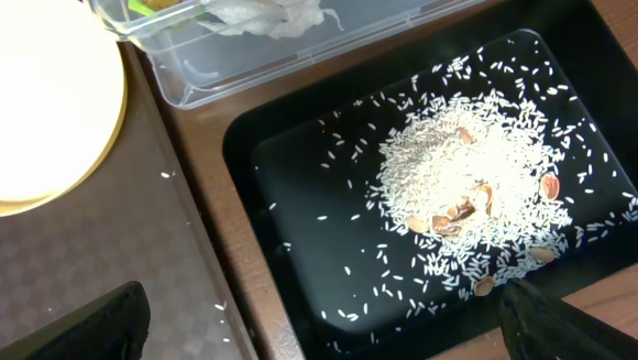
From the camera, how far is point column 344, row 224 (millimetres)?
259 millimetres

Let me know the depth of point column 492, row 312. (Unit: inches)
9.1 inches

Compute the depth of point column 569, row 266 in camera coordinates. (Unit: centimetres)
24.3 centimetres

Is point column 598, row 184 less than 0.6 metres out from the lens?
yes

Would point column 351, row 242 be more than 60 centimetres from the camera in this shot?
no

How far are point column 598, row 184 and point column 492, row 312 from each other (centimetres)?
12.4 centimetres

